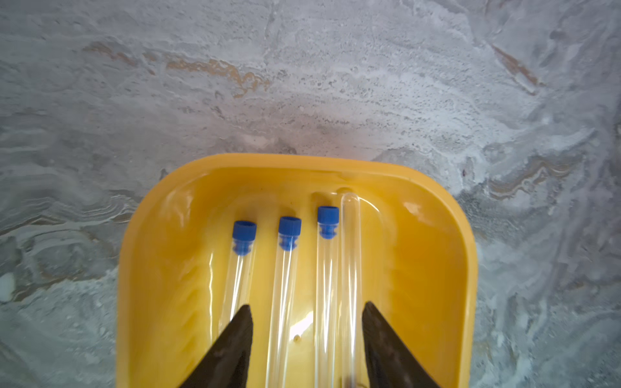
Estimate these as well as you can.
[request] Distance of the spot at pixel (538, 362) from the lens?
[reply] 7.4 in
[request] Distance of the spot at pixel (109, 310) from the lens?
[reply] 6.1 in
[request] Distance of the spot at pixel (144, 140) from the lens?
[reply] 6.0 in
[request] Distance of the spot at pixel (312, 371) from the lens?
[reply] 6.5 in
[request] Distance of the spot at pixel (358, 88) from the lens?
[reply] 6.4 in
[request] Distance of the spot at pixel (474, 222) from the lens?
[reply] 6.9 in
